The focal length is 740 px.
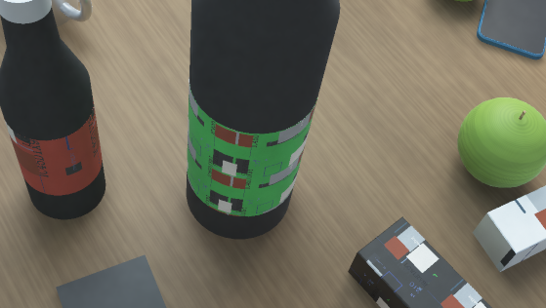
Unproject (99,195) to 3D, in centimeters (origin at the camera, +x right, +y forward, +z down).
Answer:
(-13.9, 60.3, 3.3)

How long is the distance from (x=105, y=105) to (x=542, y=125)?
0.381 m

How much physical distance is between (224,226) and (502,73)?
338mm

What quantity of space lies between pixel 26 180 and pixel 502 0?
0.517 meters

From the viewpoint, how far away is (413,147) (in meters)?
0.677

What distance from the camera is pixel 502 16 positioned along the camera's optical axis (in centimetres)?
77.1

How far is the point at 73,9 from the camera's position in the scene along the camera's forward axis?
68.7cm

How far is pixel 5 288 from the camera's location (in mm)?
566

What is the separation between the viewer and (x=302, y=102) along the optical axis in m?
0.467

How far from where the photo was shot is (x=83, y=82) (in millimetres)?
495

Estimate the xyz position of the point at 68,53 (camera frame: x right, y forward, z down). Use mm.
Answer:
(-130, 480, -65)

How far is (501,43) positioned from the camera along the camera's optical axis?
2.462 ft

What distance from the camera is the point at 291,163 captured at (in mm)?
534

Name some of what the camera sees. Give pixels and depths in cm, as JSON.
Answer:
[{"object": "phone", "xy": [519, 4], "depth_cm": 78.4}]
